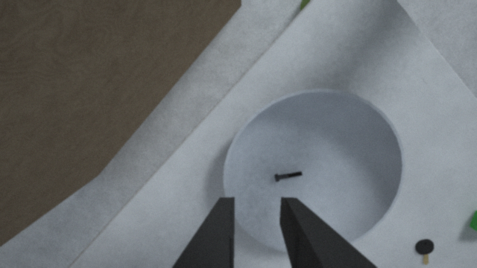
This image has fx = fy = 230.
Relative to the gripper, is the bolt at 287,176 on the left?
no

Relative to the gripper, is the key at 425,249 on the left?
no

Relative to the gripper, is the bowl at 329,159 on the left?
no

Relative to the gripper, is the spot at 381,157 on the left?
no

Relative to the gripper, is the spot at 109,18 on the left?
yes

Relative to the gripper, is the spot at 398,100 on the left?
no

